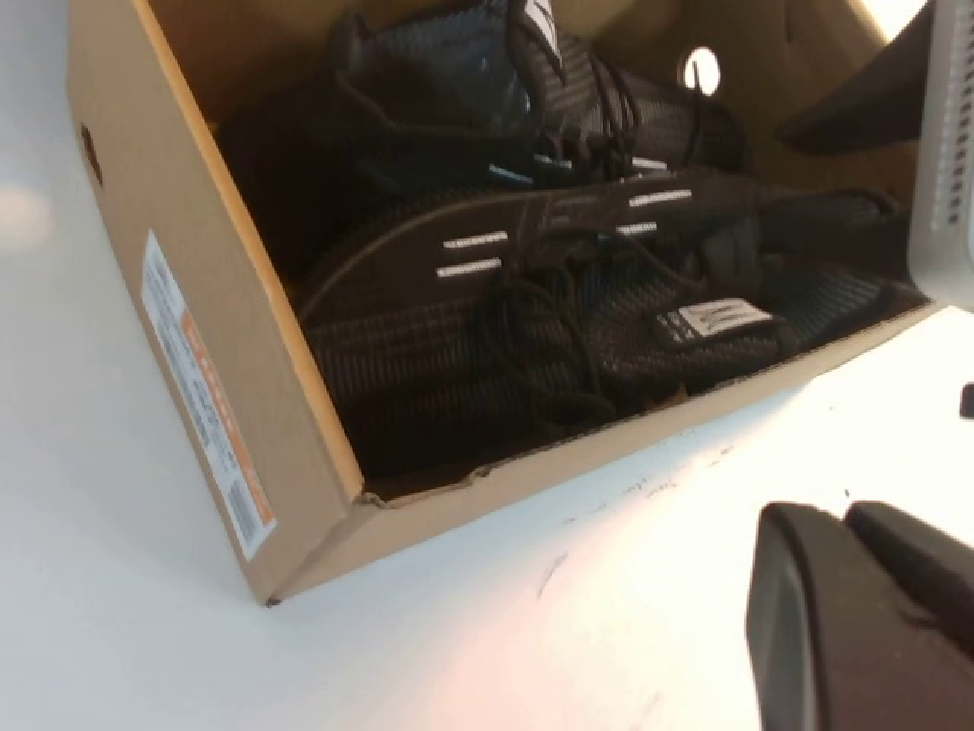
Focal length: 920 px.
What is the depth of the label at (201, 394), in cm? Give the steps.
Real span ≈ 10.8 cm
Opposite edges: (145, 252), (261, 543)
Span in the image = √((261 − 145)² + (543 − 252)²) = 313 px
Depth = focal length × real span / span in the image = 920 × 10.8 / 313 = 31.7 cm
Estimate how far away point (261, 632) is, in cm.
33.7
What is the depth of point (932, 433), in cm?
52.4
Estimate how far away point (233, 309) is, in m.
0.25
